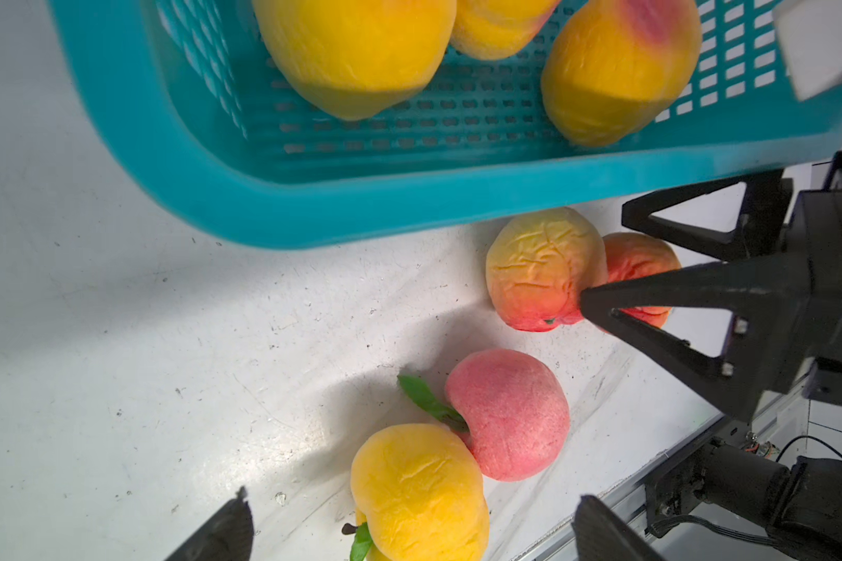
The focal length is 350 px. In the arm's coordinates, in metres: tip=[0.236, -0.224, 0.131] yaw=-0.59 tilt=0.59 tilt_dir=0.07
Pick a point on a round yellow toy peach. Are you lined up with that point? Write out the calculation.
Round yellow toy peach: pixel (355, 53)
Where the gripper would land: (306, 385)
Offset right in the image ≈ 0.008 m
Offset up in the image ≈ 0.133 m
Image right, in the arm's axes = (cos(yaw), sin(yaw)) = (cos(-0.59), sin(-0.59)) = (0.831, -0.556)
Image up, in the arm's axes = (-sin(yaw), cos(yaw)) = (0.556, 0.831)
Move = offset right × image right + offset up × image up = 0.008 × (0.831, -0.556) + 0.133 × (0.556, 0.831) = (0.081, 0.106) m
New position = tip + move = (0.236, -0.224) + (0.081, 0.106) = (0.317, -0.118) m
Distance to move = √(0.081² + 0.106²) = 0.133 m
Lined up (within 0.02 m)? 0.133 ≥ 0.02, so no
